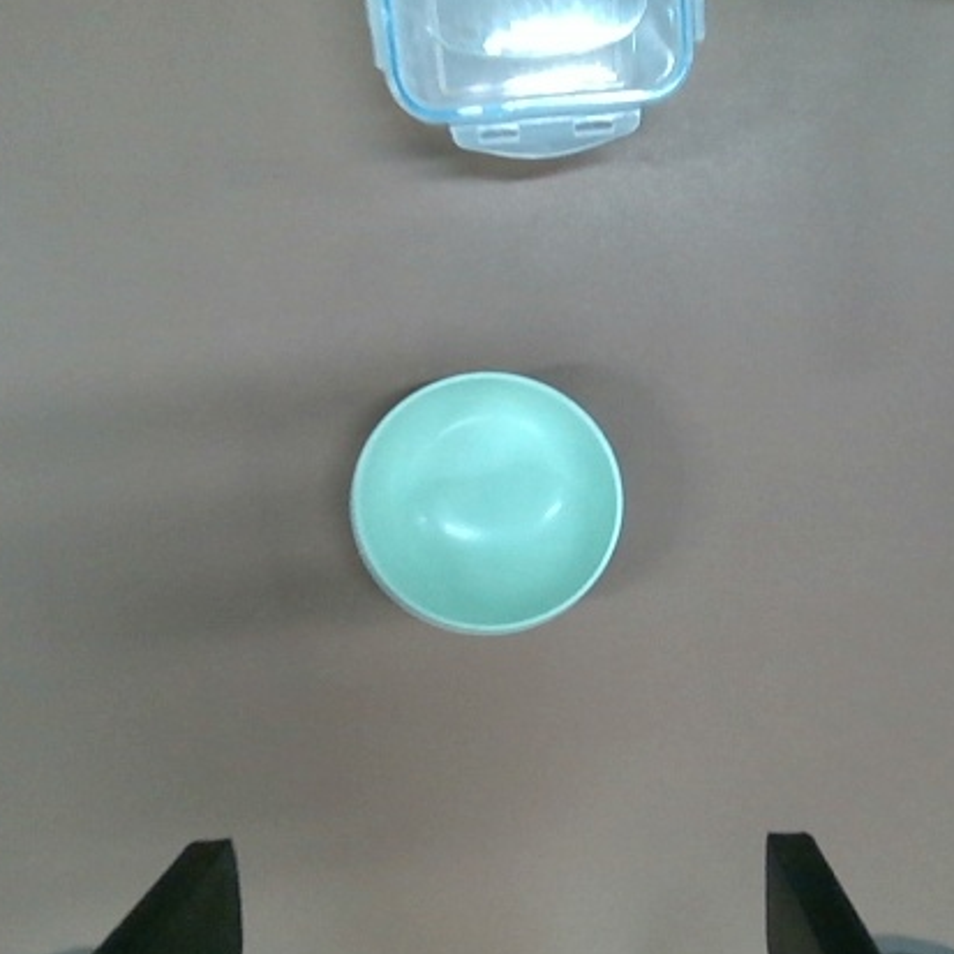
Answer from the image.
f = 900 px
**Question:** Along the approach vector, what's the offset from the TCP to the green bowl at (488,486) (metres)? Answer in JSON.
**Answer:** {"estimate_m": 0.326}

